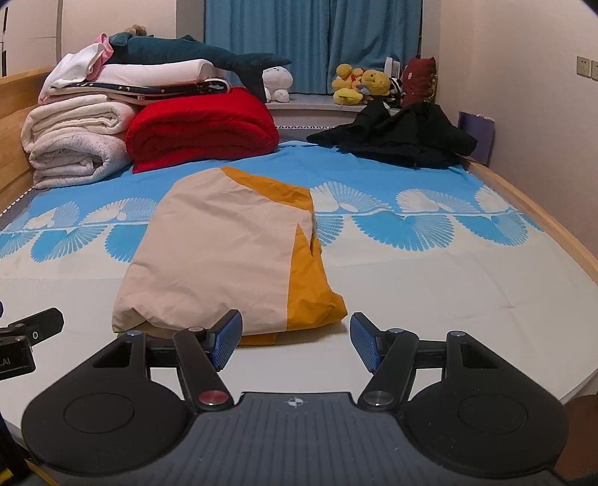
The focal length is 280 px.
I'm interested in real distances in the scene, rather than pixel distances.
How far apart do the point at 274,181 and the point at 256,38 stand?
1.824 metres

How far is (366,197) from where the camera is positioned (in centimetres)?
74.9

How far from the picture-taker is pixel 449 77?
4.131 ft

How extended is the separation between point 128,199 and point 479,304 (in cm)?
96.0

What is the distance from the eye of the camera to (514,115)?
1.011 m

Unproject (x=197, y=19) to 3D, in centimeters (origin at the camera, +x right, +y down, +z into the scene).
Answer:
(-68.4, -157.6, 132.8)

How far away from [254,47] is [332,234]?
6.205 feet

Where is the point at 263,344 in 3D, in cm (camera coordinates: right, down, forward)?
(-4.6, 12.5, 35.9)

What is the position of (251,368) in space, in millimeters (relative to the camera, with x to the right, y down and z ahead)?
(-58, 148, 331)

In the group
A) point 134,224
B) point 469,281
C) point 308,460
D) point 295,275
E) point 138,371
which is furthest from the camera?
point 134,224

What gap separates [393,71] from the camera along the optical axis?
1.631 m

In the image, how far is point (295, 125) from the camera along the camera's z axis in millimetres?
1445

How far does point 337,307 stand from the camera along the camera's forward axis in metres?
0.361

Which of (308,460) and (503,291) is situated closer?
(308,460)

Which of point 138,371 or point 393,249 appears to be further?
point 393,249

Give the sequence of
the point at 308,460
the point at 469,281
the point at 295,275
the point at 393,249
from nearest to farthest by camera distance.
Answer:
the point at 308,460 → the point at 295,275 → the point at 469,281 → the point at 393,249

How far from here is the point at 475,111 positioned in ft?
4.269

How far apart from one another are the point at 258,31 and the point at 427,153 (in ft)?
5.328

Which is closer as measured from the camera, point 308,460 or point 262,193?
point 308,460

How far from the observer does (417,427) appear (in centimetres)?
4.5

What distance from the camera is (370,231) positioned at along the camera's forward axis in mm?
610

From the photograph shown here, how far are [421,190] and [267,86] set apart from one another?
1059 mm

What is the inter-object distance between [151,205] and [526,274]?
3.253ft
